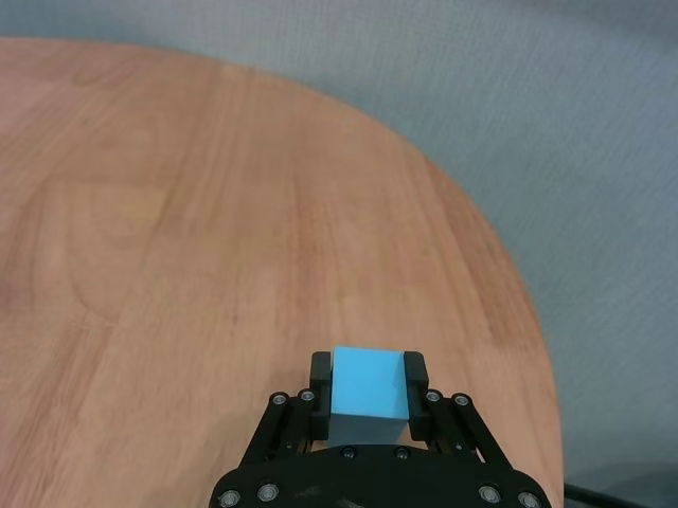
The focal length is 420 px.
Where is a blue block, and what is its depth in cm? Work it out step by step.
Location: (371, 415)
Opposite edges: (332, 396), (406, 396)
Apparent size = 406 - 332 = 74 px
True size ≈ 2.7 cm
Depth = focal length · true size / apparent size = 420 · 2.7 / 74 = 15.3 cm
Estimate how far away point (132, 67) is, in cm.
40.0
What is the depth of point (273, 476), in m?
0.106
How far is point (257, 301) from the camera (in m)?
0.223
